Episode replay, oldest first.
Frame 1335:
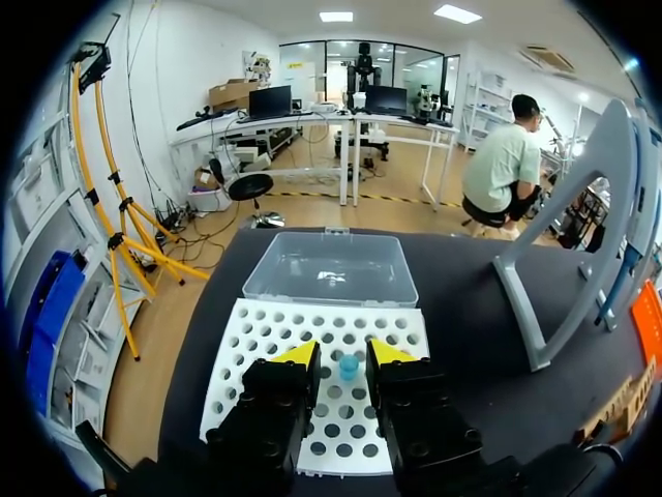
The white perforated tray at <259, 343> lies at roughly 12 cm from the camera.
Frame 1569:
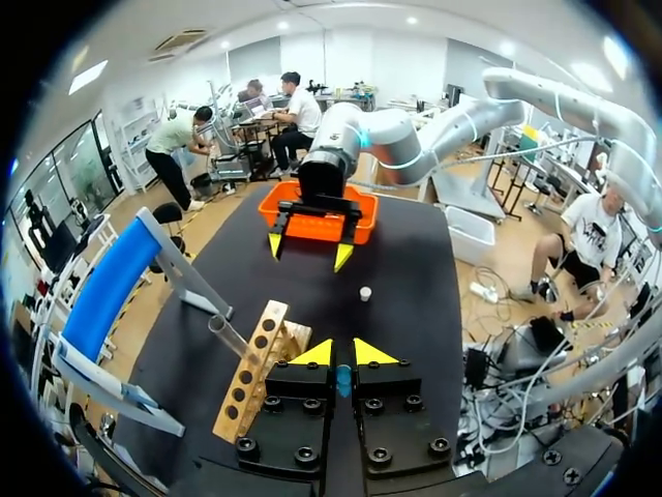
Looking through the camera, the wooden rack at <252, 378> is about 26 cm away.
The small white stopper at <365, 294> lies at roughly 43 cm from the camera.
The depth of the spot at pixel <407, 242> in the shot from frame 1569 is 57 cm.
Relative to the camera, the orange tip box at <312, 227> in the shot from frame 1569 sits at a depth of 53 cm.
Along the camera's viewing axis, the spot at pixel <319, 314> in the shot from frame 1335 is 14 cm out.
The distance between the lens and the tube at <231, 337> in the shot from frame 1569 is 20 cm.
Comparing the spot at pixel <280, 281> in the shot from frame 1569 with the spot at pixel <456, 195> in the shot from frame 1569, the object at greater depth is the spot at pixel <456, 195> in the shot from frame 1569.
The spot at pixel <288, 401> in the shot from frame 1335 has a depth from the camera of 7 cm.
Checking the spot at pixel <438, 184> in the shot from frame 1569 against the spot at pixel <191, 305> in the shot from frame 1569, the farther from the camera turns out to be the spot at pixel <438, 184> in the shot from frame 1569.
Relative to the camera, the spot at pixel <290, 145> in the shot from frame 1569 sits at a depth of 215 cm.
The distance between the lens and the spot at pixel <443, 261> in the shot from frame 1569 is 52 cm.
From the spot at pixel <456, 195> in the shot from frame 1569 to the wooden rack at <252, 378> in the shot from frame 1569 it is 236 cm.
